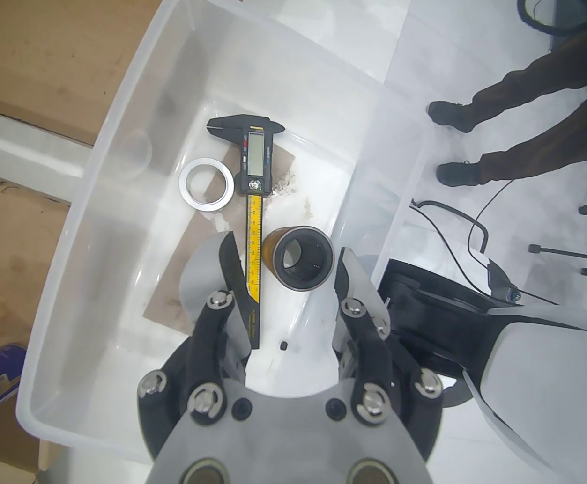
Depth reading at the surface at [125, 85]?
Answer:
about 121 millimetres
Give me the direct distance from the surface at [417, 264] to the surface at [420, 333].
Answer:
about 240 millimetres
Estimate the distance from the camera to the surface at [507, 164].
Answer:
about 841 millimetres
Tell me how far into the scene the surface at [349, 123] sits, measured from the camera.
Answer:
about 201 millimetres
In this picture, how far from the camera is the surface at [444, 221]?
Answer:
about 1103 millimetres
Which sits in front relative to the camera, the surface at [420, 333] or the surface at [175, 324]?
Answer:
the surface at [175, 324]
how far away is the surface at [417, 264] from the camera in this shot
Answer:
about 710 millimetres
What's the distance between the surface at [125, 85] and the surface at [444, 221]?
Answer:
about 1290 millimetres
